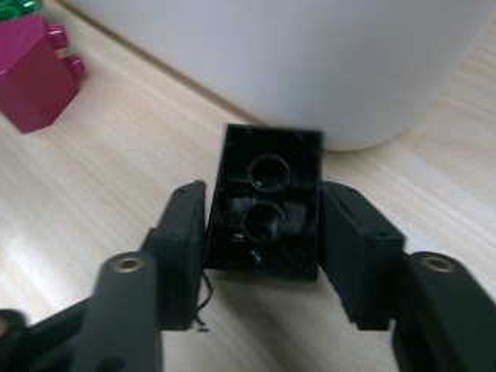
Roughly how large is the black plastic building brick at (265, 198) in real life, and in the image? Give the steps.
Actual size ≈ 3.9 cm
Endpoints: (260, 272), (271, 130)
Size in the image = √((271 - 260)² + (272 - 130)²) = 142 px
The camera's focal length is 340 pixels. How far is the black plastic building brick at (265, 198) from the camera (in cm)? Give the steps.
Depth = focal length · actual size / size in the image = 340 · 3.9 / 142 = 9.3 cm
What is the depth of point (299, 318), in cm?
10.7
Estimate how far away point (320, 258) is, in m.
0.092
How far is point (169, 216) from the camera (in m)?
0.080
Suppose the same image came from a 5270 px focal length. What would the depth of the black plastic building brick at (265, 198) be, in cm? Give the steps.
Depth = focal length · actual size / size in the image = 5270 · 3.9 / 142 = 144.7 cm
